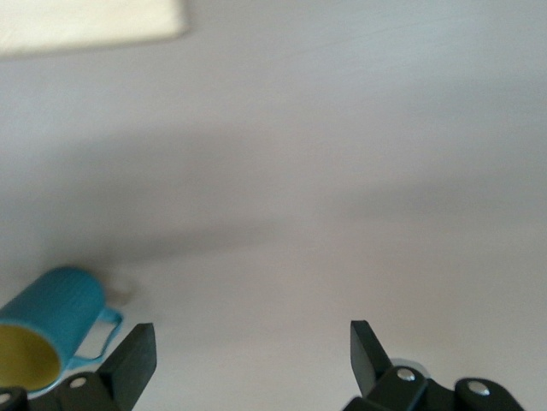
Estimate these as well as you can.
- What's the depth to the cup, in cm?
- 28.7 cm
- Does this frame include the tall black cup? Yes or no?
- no
